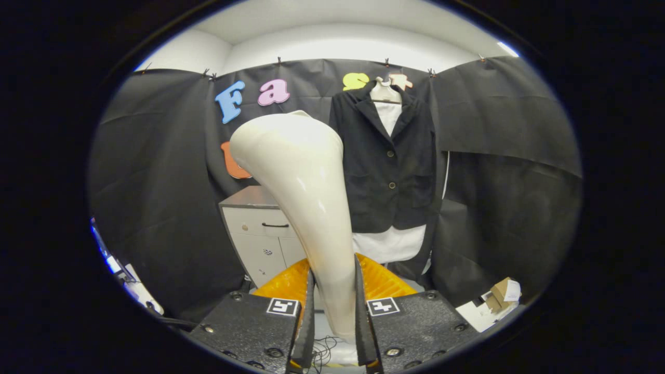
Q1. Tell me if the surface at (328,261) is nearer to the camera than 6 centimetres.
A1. No

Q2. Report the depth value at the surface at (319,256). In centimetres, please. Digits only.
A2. 10.7

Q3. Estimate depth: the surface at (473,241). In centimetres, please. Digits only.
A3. 60.6

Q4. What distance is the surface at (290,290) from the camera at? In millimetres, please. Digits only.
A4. 82

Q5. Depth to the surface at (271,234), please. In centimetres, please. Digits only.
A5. 81.7

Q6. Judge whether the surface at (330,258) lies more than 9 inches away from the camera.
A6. No

